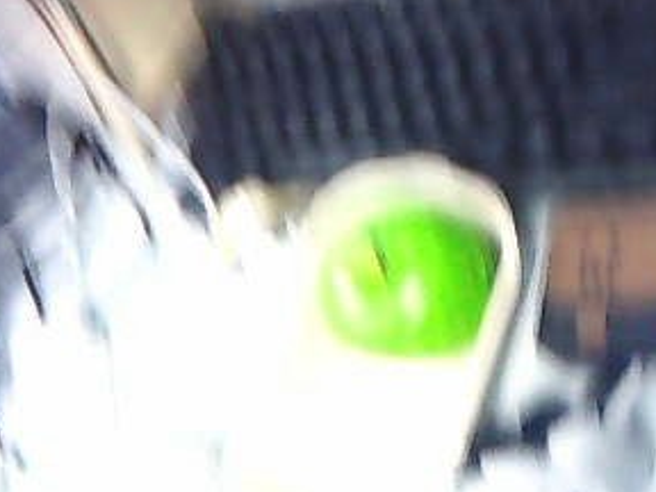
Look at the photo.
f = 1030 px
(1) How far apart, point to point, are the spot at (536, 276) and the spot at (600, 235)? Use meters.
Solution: 0.034 m
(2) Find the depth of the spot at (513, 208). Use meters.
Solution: 0.479 m
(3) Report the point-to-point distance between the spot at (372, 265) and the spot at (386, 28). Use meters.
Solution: 0.149 m
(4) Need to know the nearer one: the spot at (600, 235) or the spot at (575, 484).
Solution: The spot at (575, 484)
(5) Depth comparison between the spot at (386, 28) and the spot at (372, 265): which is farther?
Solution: The spot at (386, 28)
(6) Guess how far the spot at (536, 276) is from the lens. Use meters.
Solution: 0.457 m
